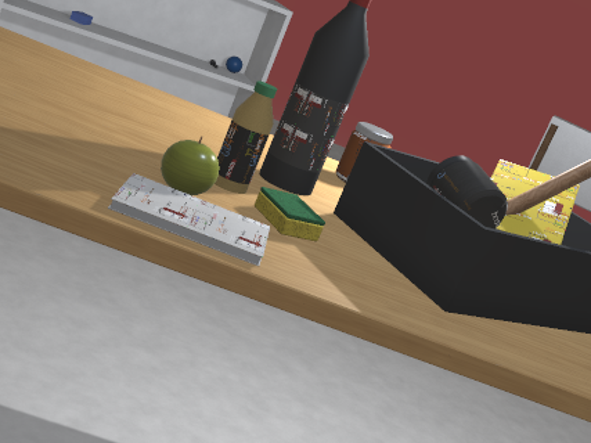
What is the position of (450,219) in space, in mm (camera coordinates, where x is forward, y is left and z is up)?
(1222, -202, 3)

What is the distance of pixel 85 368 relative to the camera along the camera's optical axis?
87.29 inches

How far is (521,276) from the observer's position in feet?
4.064

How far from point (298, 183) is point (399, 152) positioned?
16.1 centimetres

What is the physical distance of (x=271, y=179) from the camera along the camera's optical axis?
4.760ft

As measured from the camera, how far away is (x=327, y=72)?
1396mm

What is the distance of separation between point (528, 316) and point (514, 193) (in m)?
0.220

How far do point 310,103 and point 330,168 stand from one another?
315 millimetres

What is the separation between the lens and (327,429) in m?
2.377

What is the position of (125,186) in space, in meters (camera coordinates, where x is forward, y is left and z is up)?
(1.136, 0.200, 0.042)

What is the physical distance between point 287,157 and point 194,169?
0.264m

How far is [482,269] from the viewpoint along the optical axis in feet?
3.931

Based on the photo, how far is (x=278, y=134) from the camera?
56.95 inches

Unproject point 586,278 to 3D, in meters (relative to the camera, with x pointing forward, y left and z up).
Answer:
(1.305, -0.409, -0.081)

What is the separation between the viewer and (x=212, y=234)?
1.095 meters

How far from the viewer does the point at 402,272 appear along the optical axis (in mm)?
1283
